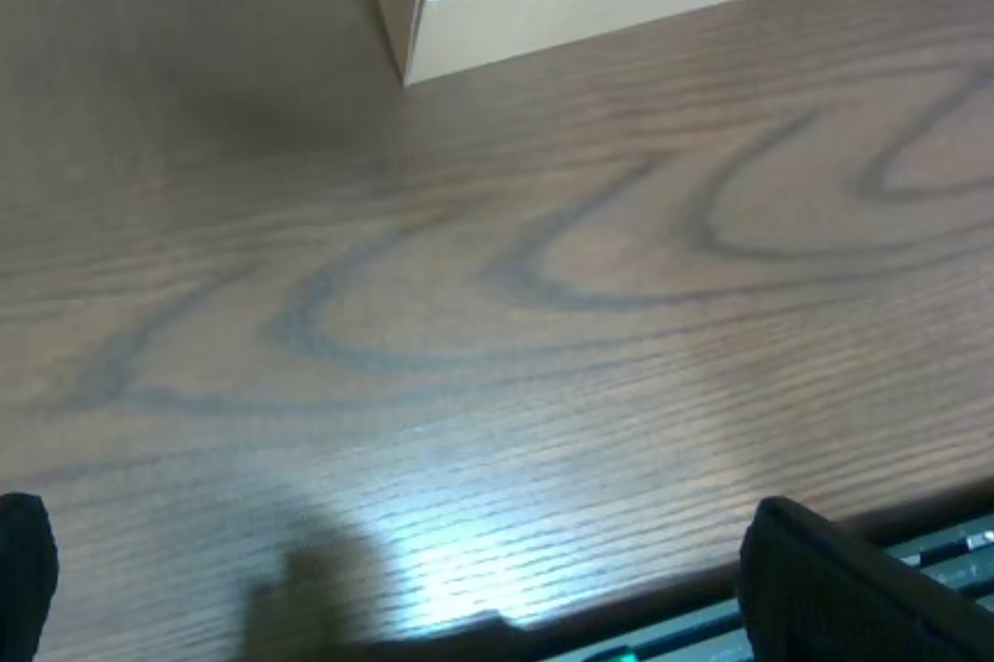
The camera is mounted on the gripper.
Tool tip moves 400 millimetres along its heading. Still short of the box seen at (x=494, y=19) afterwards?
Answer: No.
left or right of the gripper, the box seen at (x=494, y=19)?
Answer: Right.
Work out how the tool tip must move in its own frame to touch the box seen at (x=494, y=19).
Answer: Right 43 millimetres; up 30 millimetres; forward 254 millimetres.
